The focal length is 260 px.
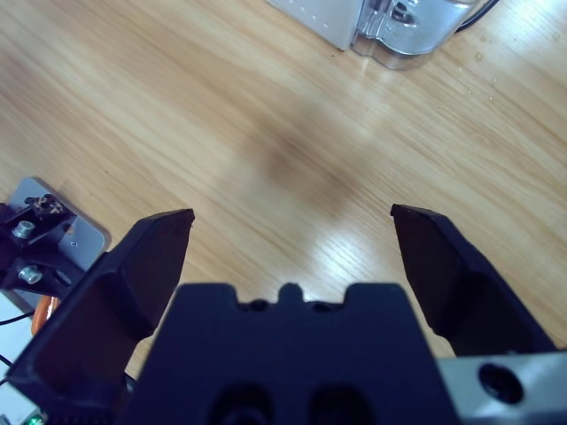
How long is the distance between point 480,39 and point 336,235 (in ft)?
0.718

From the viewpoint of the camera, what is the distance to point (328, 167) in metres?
0.245

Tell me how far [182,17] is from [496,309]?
322 millimetres

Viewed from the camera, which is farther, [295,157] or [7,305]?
[7,305]

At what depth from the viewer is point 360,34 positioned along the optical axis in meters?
0.215

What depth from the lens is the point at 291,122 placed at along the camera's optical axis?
245 mm

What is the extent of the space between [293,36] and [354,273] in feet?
0.742

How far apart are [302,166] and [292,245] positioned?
7.5 centimetres

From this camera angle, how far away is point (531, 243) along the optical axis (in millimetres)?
237

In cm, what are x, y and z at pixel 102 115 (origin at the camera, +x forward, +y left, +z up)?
(25.6, 18.4, 10.7)

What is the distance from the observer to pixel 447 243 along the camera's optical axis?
0.081 m

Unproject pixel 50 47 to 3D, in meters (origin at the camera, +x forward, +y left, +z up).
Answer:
(0.256, 0.245, 0.181)

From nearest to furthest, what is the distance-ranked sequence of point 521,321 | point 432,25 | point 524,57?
1. point 521,321
2. point 432,25
3. point 524,57

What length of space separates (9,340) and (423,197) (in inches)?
17.97

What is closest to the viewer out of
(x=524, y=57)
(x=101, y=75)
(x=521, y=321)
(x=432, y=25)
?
(x=521, y=321)

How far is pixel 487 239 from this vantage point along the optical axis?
239 millimetres

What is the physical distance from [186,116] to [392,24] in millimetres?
188

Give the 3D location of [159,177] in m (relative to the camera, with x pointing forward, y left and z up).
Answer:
(0.255, 0.128, 0.046)

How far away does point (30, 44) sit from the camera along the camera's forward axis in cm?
25.7

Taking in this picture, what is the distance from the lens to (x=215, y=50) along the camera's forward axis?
0.806 ft

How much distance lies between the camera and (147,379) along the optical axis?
0.139 ft

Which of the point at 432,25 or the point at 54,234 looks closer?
the point at 432,25
